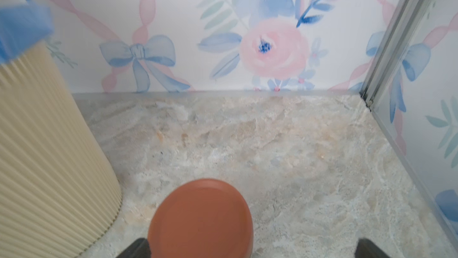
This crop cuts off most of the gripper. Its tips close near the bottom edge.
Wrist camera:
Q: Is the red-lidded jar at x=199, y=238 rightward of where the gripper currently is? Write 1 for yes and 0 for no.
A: 0
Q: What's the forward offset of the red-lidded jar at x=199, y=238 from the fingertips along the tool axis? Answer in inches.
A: Moving straight along its axis, the tool tip reaches the level of the red-lidded jar at x=199, y=238 after 1.9 inches.
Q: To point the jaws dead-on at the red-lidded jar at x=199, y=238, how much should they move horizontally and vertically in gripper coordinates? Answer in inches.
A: The in-plane displacement from the gripper axis to the red-lidded jar at x=199, y=238 amounts to 1.7 inches to the left and 2.2 inches down.
